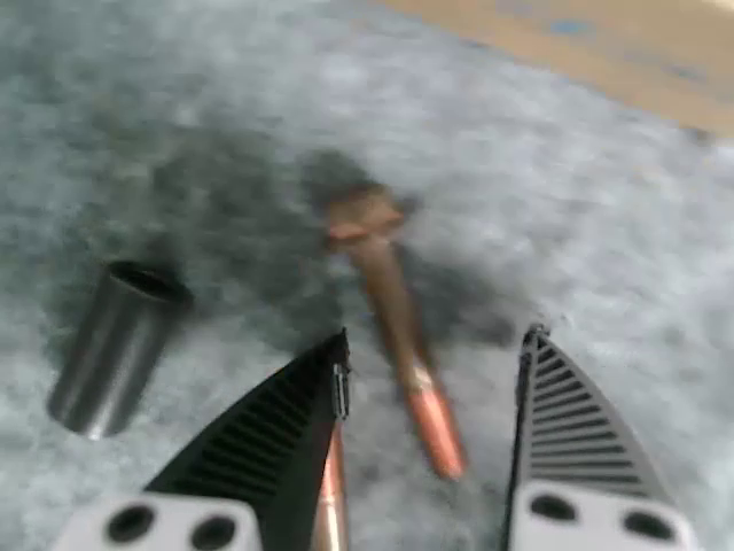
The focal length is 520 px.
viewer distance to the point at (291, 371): 110 mm
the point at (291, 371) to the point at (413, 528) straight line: 57 mm
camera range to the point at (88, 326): 103 mm
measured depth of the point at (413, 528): 133 mm
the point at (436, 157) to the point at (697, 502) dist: 119 mm
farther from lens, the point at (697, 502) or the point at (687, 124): the point at (697, 502)
